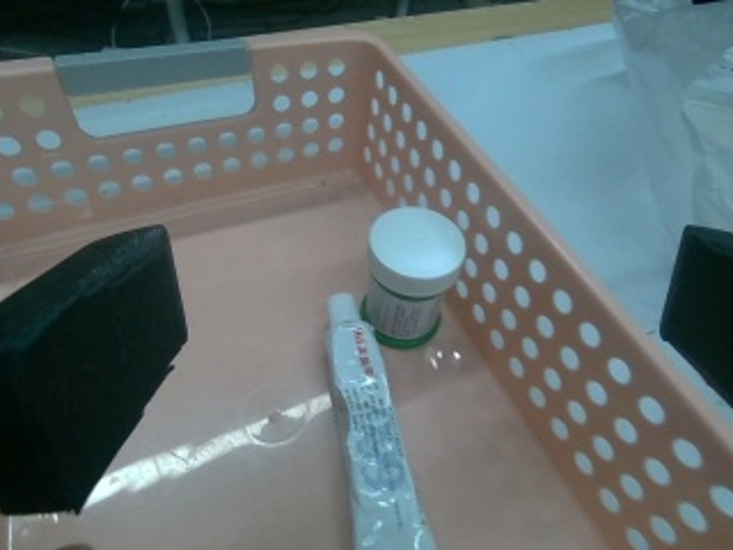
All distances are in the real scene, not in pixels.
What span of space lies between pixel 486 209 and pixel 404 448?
103 millimetres

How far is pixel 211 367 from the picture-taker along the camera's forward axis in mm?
219

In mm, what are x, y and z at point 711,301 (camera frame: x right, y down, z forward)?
(52, 4, 71)

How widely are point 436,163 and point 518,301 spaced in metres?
0.073

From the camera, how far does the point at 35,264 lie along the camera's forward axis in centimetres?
24.1

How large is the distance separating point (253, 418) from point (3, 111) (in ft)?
0.524

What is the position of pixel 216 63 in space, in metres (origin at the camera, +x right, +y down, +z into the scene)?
(-0.068, -0.096, 0.229)

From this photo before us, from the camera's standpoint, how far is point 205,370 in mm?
218

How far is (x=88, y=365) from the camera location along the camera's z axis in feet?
0.209

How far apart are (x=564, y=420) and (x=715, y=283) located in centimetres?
13.2

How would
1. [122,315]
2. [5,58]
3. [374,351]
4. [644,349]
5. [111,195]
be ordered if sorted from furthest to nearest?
[5,58]
[111,195]
[374,351]
[644,349]
[122,315]

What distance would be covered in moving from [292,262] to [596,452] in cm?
16.3

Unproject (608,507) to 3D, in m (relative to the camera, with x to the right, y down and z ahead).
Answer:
(0.089, 0.086, 0.177)

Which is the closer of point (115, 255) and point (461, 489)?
point (115, 255)

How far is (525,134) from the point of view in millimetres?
349

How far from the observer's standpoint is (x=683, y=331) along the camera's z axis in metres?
0.076

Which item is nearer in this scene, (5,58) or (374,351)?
(374,351)

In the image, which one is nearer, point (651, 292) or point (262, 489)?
point (262, 489)

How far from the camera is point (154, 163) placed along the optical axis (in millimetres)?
248

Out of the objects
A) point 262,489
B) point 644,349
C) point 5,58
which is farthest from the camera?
point 5,58

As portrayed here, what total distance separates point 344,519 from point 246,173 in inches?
7.09

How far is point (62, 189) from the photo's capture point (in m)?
0.237

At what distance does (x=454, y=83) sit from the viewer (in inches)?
15.05
